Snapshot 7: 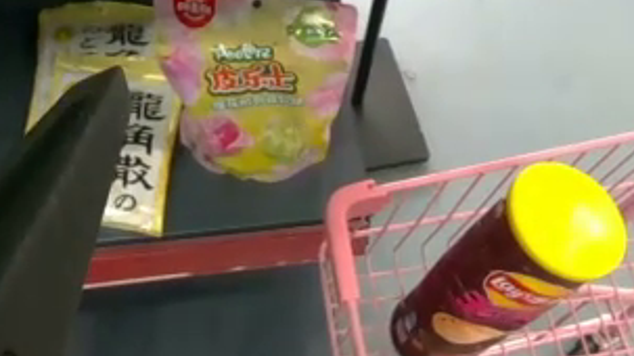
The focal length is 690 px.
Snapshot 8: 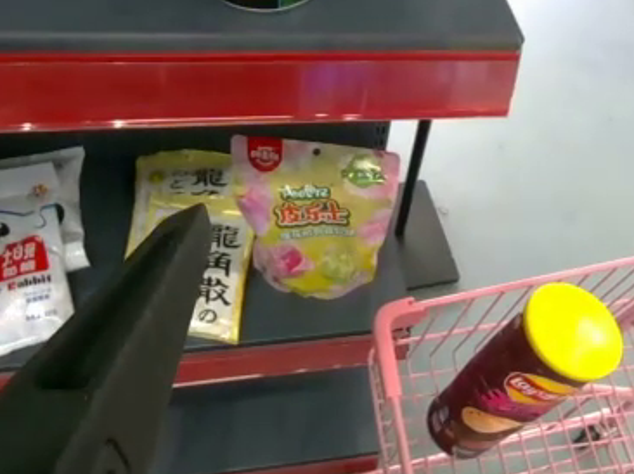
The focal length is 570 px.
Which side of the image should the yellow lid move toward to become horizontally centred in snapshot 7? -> left
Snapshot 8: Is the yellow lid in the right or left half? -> right
